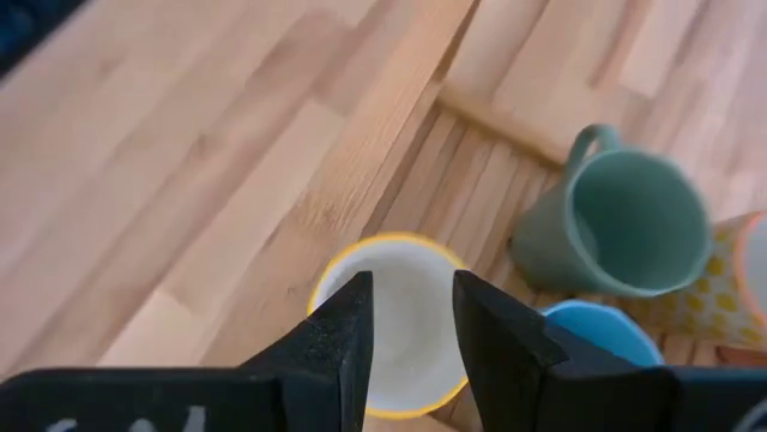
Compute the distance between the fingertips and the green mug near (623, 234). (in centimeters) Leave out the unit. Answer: 24.4
